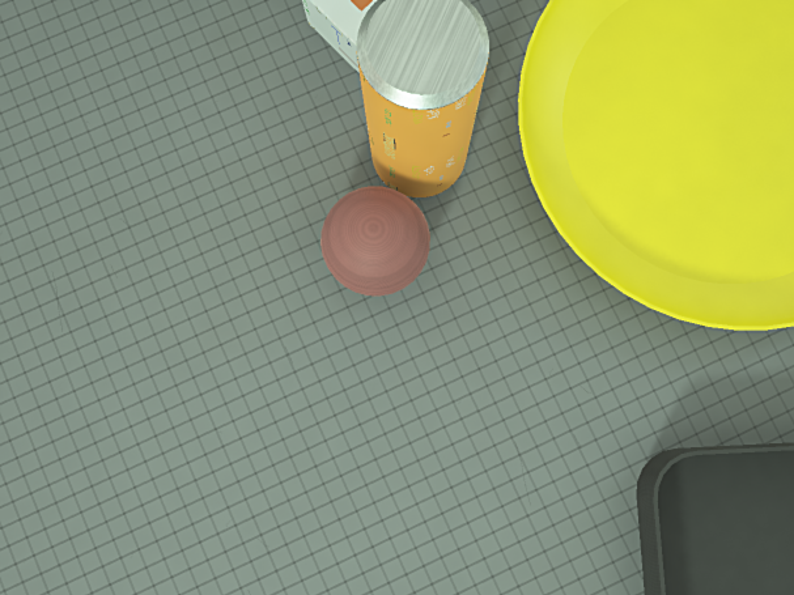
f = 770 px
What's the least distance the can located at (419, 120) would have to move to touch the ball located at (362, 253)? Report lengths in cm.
0.6
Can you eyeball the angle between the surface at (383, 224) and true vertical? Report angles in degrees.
79
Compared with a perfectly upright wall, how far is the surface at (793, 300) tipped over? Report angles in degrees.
56
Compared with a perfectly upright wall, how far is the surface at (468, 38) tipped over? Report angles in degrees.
90
